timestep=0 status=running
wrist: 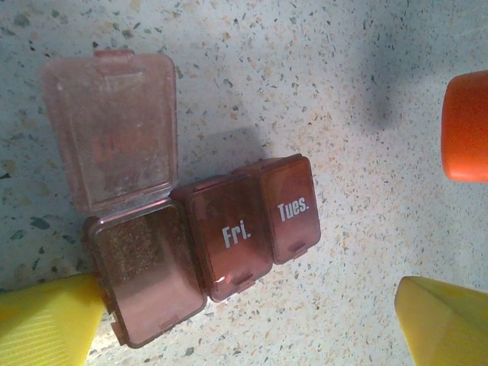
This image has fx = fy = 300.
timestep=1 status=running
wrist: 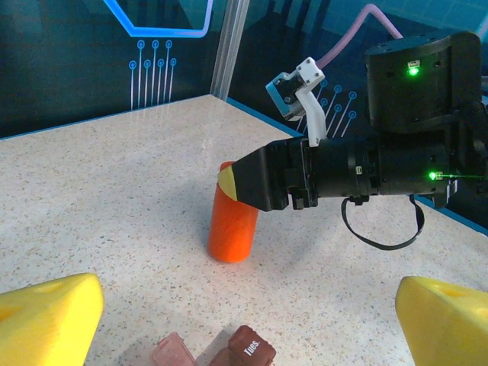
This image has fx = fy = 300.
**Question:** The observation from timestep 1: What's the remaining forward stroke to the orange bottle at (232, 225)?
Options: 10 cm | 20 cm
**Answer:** 20 cm

